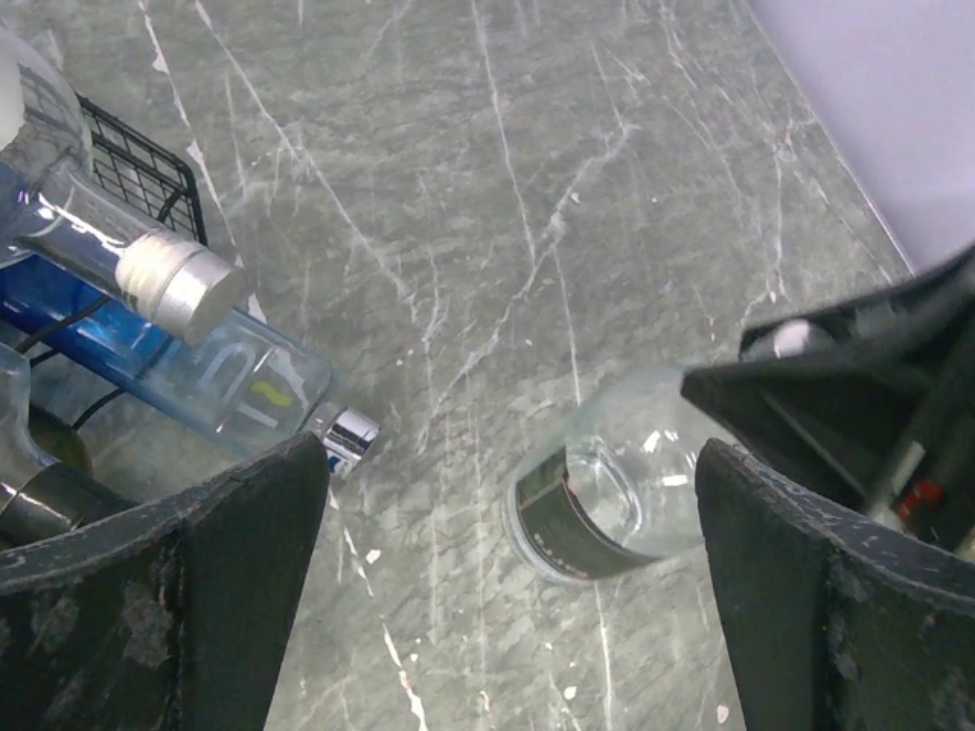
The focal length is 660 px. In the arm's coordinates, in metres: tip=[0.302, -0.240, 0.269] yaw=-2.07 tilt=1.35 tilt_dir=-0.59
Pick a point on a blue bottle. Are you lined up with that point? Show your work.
Blue bottle: pixel (197, 375)
Going straight down, the gripper lands at: (349, 584)
Offset right in the picture ≈ -0.092 m
Offset up in the picture ≈ 0.082 m
Picture right, in the arm's axes = (cos(yaw), sin(yaw)) = (cos(-2.07), sin(-2.07)) = (-0.479, -0.878)
Picture up, in the arm's axes = (-sin(yaw), cos(yaw)) = (0.878, -0.479)
Move = offset right × picture right + offset up × picture up = -0.092 × (-0.479, -0.878) + 0.082 × (0.878, -0.479) = (0.116, 0.041) m
Goal = tip + move = (0.302, -0.240) + (0.116, 0.041) = (0.418, -0.199) m
Length of the move = √(0.116² + 0.041²) = 0.123 m
Lined up (within 0.02 m)? 0.123 ≥ 0.02, so no
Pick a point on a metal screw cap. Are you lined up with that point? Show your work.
Metal screw cap: pixel (174, 282)
Going straight down, the gripper lands at: (349, 584)
Offset right in the picture ≈ -0.092 m
Offset up in the picture ≈ 0.075 m
Picture right, in the arm's axes = (cos(yaw), sin(yaw)) = (cos(-2.07), sin(-2.07)) = (-0.479, -0.878)
Picture up, in the arm's axes = (-sin(yaw), cos(yaw)) = (0.878, -0.479)
Move = offset right × picture right + offset up × picture up = -0.092 × (-0.479, -0.878) + 0.075 × (0.878, -0.479) = (0.110, 0.045) m
Goal = tip + move = (0.302, -0.240) + (0.110, 0.045) = (0.412, -0.195) m
Length of the move = √(0.110² + 0.045²) = 0.119 m
Lined up (within 0.02 m)? 0.119 ≥ 0.02, so no
